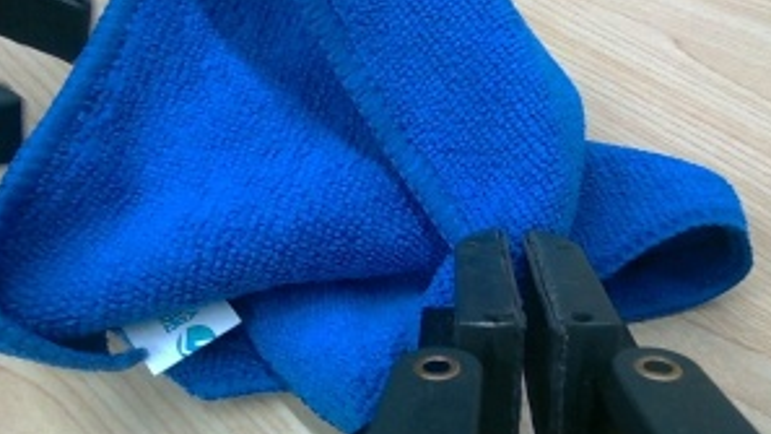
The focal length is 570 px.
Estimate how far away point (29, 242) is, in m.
0.116
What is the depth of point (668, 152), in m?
0.175
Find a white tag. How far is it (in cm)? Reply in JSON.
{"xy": [172, 336], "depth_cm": 10.7}
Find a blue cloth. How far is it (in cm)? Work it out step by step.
Location: (312, 118)
Opposite edges: (56, 103), (748, 256)
Apparent span = √((748 − 56)² + (256 − 103)²) = 709 px
Real span ≈ 14.4 cm
Depth = focal length × real span / apparent span = 570 × 14.4 / 709 = 11.6 cm
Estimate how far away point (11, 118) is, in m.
0.124
